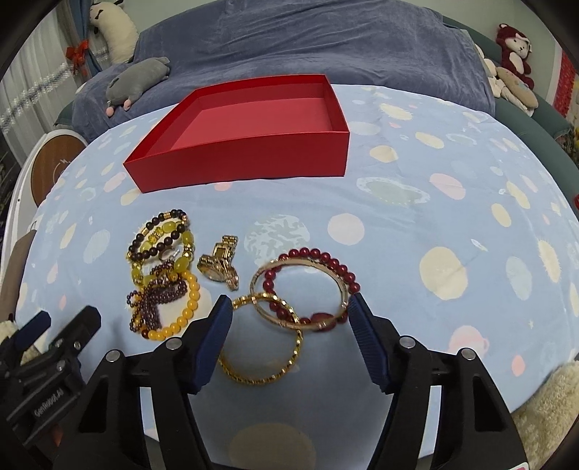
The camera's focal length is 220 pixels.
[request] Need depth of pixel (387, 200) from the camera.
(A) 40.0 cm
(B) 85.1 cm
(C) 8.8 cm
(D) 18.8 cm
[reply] (D) 18.8 cm
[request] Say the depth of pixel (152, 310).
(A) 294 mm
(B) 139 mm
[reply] (B) 139 mm
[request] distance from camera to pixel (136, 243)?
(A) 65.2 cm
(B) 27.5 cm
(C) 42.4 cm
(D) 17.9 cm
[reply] (D) 17.9 cm
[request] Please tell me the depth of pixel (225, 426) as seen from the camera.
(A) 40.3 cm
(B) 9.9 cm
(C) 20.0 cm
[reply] (B) 9.9 cm
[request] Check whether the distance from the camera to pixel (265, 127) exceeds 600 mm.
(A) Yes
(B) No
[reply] (B) No
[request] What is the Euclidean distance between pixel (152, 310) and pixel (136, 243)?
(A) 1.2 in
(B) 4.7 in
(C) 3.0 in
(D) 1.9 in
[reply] (C) 3.0 in
